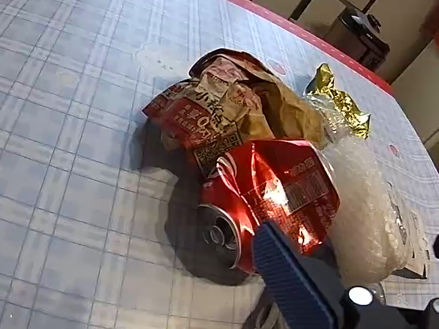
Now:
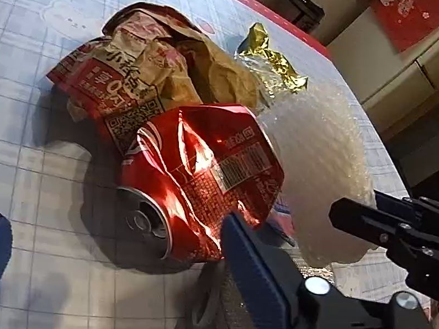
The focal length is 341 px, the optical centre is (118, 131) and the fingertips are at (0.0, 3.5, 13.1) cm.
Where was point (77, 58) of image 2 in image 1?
[169, 97]
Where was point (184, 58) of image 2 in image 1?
[259, 98]
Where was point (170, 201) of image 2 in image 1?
[242, 218]
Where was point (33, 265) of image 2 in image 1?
[126, 268]
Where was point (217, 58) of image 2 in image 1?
[287, 98]
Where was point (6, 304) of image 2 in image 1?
[100, 299]
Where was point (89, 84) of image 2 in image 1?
[182, 119]
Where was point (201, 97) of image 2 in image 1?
[274, 132]
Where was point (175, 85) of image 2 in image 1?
[252, 122]
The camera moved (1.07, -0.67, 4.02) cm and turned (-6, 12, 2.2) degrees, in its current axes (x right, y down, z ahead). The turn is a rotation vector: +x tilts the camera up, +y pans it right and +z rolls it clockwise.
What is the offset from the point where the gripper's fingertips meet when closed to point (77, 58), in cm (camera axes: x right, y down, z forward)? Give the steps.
In image 1: (169, 97)
Lens distortion: too large to triangulate
Depth: about 22.6 cm
Right of the camera: about -2.8 cm
Down from the camera: about -5.0 cm
From the fingertips = (right, down, depth) - fingertips = (-2.8, -5.0, 22.6) - (0.0, 3.5, 13.1) = (-2.8, -8.5, 9.5) cm
Between the fingers? no
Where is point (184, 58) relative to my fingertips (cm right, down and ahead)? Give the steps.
In image 1: (259, 98)
Lens distortion: too large to triangulate
Depth: about 24.9 cm
Right of the camera: about 5.0 cm
Down from the camera: about -5.5 cm
From the fingertips = (right, down, depth) - fingertips = (5.0, -5.5, 24.9) - (0.0, 3.5, 13.1) = (5.0, -9.0, 11.8) cm
Between the fingers? no
